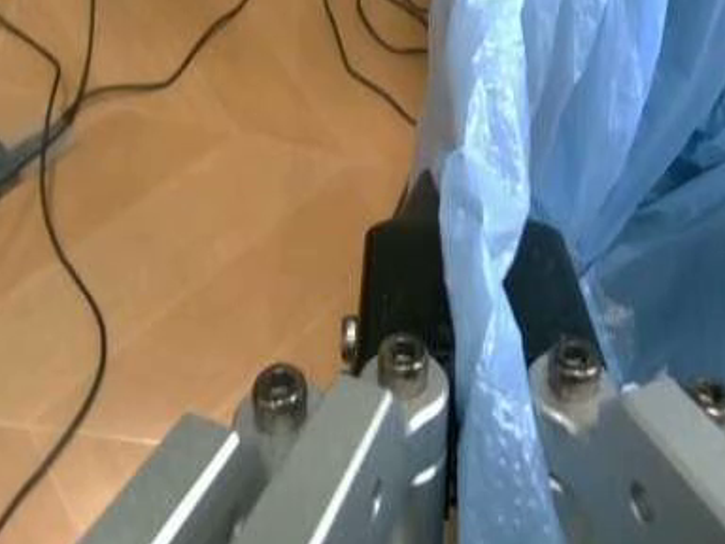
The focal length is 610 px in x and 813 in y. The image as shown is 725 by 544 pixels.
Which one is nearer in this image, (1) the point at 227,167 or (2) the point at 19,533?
(2) the point at 19,533

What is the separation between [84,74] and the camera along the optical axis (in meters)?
0.999

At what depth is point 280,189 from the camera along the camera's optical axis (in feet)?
3.261

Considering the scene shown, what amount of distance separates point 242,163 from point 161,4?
0.938 feet

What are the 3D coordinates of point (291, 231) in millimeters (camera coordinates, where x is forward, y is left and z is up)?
(973, 108, 49)

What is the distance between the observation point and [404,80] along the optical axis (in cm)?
112.9

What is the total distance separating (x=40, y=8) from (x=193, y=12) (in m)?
0.243

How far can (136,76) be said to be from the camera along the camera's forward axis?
3.333 feet

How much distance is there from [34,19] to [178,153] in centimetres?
30.3

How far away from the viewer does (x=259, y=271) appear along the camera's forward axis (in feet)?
3.084

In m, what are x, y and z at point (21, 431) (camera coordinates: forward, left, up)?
(0.801, 0.421, -0.147)

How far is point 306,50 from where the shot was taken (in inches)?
43.59

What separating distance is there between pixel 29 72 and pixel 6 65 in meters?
0.035

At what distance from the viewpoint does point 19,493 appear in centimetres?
77.6

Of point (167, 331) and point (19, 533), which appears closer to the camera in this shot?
point (19, 533)

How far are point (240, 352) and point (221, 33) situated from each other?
452mm

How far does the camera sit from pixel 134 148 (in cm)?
97.0

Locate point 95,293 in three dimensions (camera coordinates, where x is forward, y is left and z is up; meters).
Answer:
(0.879, 0.368, -0.021)

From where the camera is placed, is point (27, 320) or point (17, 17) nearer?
point (27, 320)

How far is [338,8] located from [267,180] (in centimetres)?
33.1

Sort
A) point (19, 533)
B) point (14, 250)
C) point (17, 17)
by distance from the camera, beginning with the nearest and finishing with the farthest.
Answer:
point (19, 533) → point (14, 250) → point (17, 17)

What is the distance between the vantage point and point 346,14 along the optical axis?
3.794 ft

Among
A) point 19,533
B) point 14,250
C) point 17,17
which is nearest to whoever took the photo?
point 19,533
